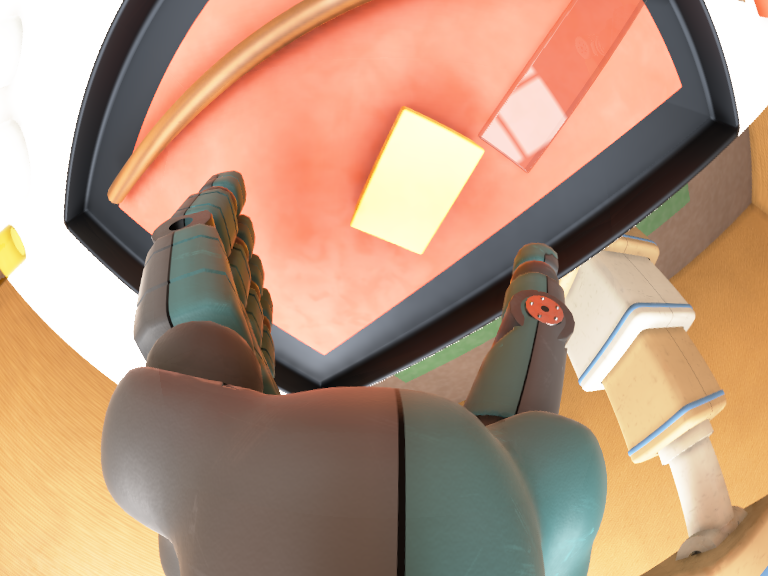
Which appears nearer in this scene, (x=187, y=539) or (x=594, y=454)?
(x=187, y=539)

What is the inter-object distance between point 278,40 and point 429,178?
0.441 feet

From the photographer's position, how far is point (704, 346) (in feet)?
2.700

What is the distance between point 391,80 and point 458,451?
0.211 meters

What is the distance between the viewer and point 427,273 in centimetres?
26.8

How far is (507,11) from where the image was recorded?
0.124 m

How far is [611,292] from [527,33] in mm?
541

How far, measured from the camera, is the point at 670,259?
108.2 cm

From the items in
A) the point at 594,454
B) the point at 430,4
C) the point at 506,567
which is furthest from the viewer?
the point at 430,4

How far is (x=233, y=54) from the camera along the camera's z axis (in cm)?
12.8

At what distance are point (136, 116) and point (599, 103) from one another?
40.4 cm

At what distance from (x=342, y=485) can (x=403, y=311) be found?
288mm

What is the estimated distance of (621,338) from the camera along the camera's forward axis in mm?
439

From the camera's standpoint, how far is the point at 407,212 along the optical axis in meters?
0.195

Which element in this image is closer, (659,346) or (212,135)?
(212,135)

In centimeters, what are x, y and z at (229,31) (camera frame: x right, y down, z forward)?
(-11.3, -18.8, 13.4)

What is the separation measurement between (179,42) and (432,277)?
316mm

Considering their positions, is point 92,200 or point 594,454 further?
point 92,200

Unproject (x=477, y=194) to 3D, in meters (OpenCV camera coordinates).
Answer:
(0.074, -0.074, 0.218)

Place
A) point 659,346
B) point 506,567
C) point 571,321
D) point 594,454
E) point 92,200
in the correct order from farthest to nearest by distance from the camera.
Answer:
point 659,346
point 92,200
point 571,321
point 594,454
point 506,567

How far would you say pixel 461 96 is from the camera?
0.170 metres

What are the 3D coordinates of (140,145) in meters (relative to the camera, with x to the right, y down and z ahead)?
(-0.204, -0.119, 0.165)

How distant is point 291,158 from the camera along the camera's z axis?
0.668 feet
